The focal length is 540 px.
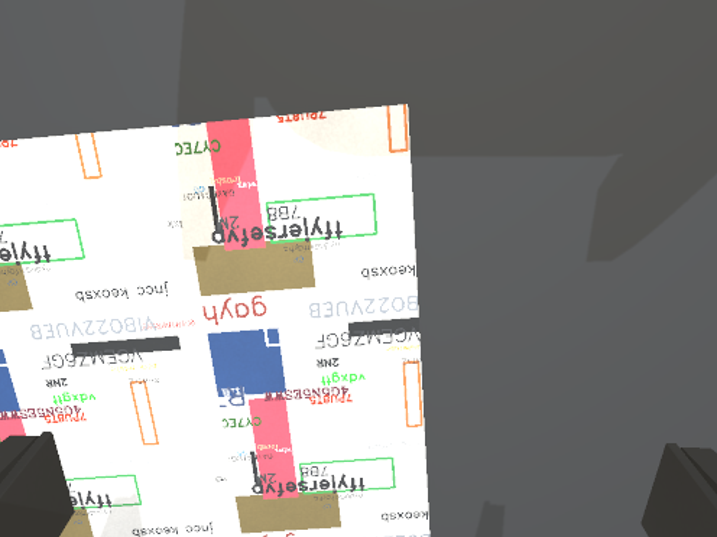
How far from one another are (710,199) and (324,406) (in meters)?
0.12

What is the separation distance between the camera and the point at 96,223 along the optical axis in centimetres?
13.9

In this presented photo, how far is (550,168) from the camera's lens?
137mm

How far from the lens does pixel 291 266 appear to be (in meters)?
0.14

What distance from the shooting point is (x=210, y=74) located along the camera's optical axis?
0.13 metres

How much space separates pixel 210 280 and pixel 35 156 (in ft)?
0.17

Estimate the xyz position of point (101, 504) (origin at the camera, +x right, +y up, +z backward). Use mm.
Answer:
(-79, -73, -161)

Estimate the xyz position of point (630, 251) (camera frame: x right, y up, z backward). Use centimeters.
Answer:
(7.1, 0.4, -14.2)

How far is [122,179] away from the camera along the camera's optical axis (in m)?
0.14

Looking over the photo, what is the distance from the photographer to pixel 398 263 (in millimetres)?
142

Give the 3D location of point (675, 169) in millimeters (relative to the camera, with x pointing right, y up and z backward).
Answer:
(79, 25, -137)

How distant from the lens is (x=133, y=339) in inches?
5.79

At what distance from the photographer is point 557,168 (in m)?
0.14

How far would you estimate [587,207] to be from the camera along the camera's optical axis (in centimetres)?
13.9

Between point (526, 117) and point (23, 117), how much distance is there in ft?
0.41

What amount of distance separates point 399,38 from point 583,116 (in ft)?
0.16
